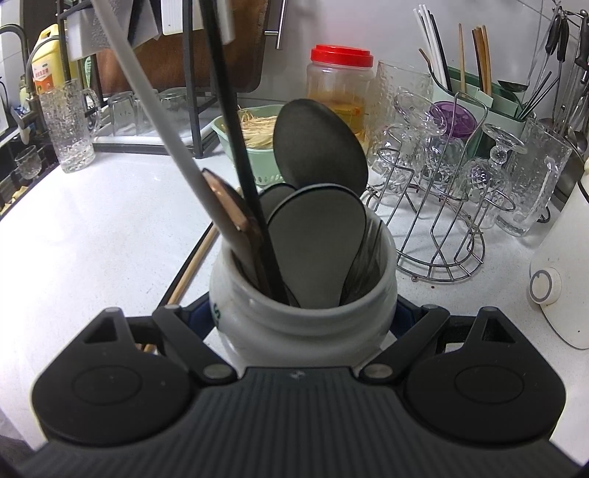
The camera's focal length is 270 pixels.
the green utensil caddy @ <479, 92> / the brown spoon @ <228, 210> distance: 16.2 inches
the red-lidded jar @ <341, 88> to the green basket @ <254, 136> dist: 5.5 inches
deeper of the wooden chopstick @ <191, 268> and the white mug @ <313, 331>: the wooden chopstick
